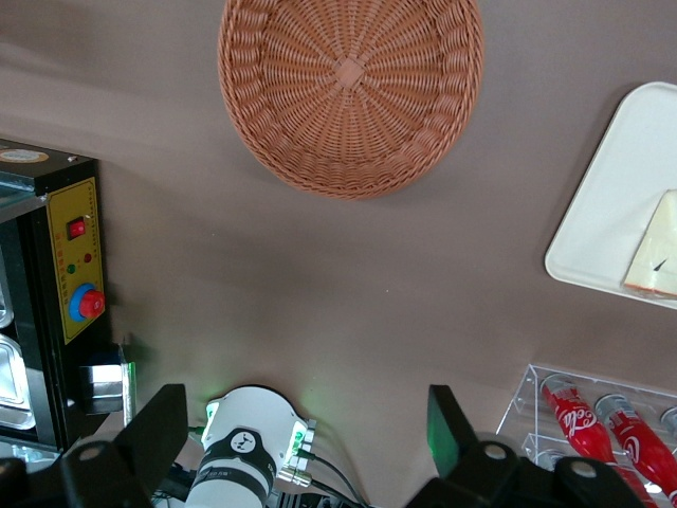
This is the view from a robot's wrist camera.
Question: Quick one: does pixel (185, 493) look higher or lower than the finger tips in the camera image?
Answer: lower

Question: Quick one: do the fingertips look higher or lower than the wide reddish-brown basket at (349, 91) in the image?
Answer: lower

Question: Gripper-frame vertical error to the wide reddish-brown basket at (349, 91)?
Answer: up: 19.9 cm

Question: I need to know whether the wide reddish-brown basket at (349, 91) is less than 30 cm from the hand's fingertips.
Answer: no

